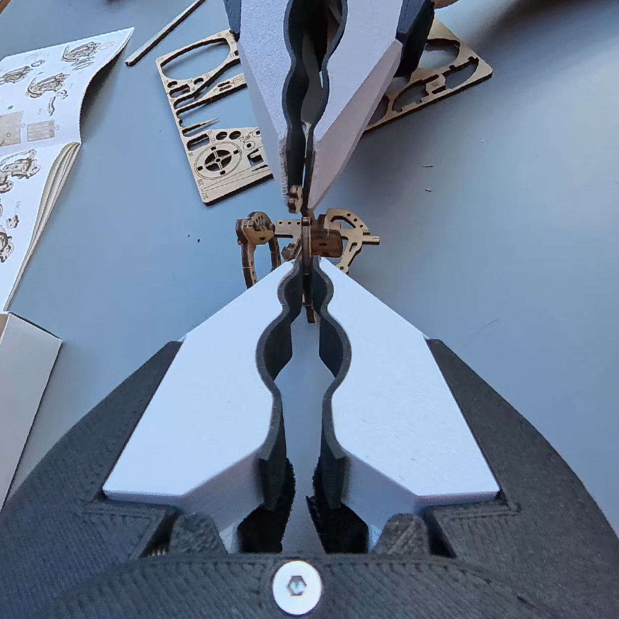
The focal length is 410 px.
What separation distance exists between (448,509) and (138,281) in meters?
0.20

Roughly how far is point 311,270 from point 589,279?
11.7 cm

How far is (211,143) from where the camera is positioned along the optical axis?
255mm

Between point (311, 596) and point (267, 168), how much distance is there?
219 mm

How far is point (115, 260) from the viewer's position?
0.760 ft

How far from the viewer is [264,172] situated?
23.4 cm

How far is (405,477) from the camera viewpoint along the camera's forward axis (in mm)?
67

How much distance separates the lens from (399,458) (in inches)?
2.76

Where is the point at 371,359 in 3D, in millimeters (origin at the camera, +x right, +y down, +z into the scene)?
(14, 11, 91)

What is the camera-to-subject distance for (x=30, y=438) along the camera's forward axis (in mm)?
190

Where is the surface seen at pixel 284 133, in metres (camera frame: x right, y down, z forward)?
(-0.009, -0.065, 0.149)

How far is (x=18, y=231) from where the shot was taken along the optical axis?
0.834ft

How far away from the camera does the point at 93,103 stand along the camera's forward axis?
0.32 metres

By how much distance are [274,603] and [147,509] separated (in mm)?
25

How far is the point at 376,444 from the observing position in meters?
0.07

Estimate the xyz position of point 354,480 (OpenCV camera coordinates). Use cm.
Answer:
(0.8, 2.9, 7.0)
